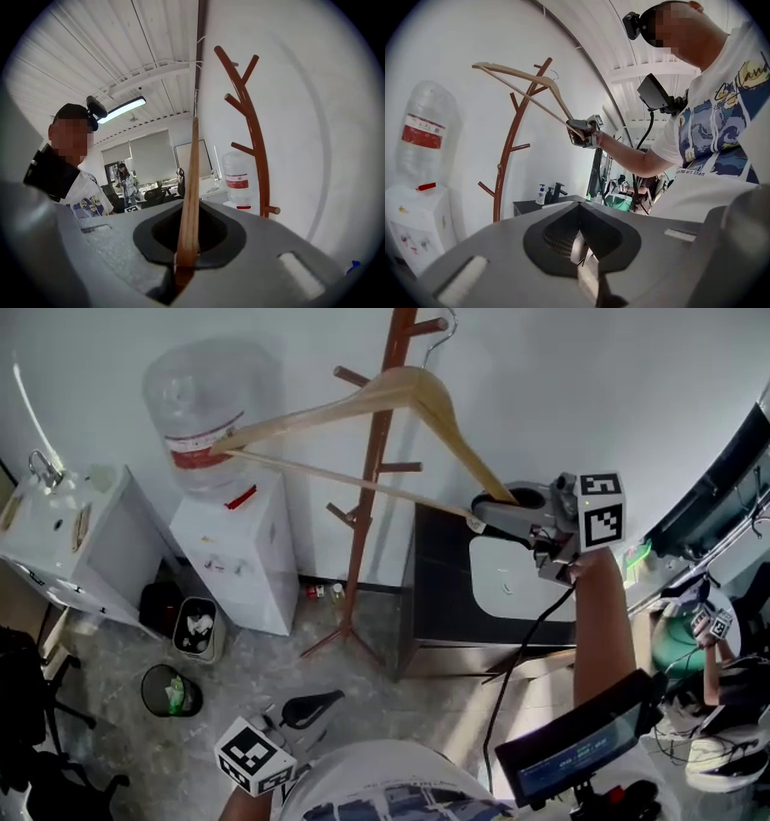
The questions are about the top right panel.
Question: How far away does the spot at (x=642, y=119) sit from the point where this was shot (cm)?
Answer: The spot at (x=642, y=119) sits about 243.7 centimeters away.

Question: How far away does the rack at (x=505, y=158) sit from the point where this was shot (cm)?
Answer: The rack at (x=505, y=158) sits about 35.0 centimeters away.

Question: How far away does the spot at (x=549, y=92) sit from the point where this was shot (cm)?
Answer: The spot at (x=549, y=92) sits about 78.5 centimeters away.

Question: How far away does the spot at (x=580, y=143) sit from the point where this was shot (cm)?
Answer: The spot at (x=580, y=143) sits about 41.7 centimeters away.

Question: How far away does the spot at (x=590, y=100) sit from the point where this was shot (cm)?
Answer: The spot at (x=590, y=100) sits about 129.5 centimeters away.

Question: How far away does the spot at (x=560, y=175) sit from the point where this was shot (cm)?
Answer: The spot at (x=560, y=175) sits about 98.8 centimeters away.

